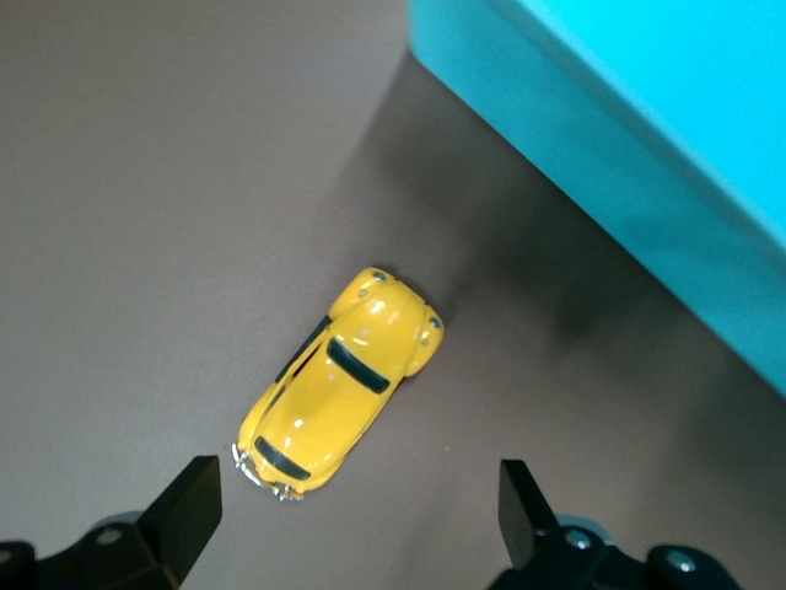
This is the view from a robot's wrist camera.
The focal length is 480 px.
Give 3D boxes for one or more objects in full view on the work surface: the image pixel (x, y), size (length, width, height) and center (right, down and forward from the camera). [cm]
yellow toy car: [378, 333], [11.6, 4.5, 3.1], [-2.8, 4.4, 20.8] cm

